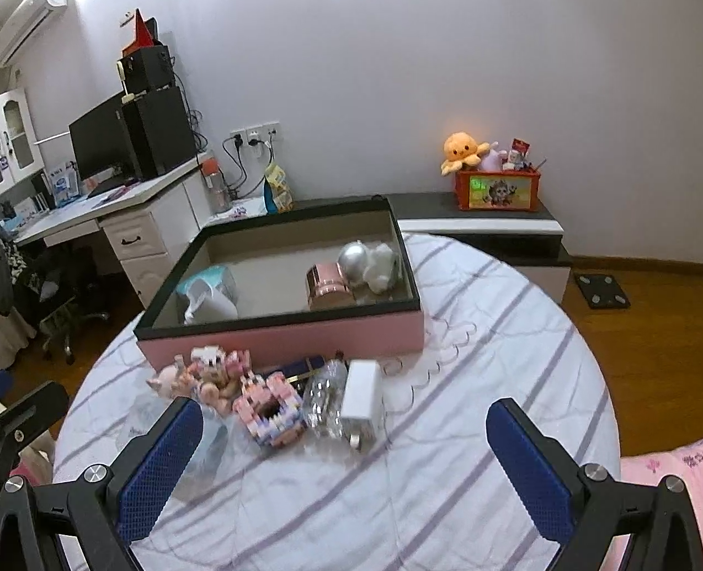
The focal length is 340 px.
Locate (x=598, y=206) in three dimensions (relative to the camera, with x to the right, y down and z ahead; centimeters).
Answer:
(119.7, -40.2, 129.9)

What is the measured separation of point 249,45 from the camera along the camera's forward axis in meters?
1.14

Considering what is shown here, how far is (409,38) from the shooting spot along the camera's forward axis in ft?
3.50

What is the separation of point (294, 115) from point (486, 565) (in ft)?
4.99

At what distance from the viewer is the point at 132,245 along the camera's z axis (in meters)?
1.16

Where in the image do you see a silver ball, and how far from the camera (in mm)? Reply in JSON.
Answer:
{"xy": [357, 259], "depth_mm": 360}

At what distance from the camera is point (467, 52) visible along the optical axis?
3.486 ft

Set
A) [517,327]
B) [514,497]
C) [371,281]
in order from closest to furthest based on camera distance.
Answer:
1. [514,497]
2. [517,327]
3. [371,281]

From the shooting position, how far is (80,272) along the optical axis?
58.68 inches

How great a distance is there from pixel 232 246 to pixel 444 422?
1.281ft

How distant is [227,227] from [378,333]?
30.7 centimetres

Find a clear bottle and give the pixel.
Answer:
[324, 396]

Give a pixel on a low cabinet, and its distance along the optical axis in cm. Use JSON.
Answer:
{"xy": [487, 228], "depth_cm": 111.0}

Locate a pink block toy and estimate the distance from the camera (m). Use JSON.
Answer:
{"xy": [270, 412], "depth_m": 0.244}

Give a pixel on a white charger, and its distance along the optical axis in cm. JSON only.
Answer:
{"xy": [361, 396], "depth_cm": 22.8}

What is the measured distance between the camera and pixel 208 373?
272 mm

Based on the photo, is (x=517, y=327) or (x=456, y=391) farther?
(x=517, y=327)

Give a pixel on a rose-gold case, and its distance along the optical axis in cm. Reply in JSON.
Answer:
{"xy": [330, 287], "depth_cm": 32.1}

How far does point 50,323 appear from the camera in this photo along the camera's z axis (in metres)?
1.41

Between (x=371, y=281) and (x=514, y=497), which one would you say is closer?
(x=514, y=497)

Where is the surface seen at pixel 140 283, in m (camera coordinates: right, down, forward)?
(-0.907, -0.021, 1.272)

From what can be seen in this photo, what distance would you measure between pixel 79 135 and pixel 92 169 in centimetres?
22.3

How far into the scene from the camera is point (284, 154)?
1433 millimetres
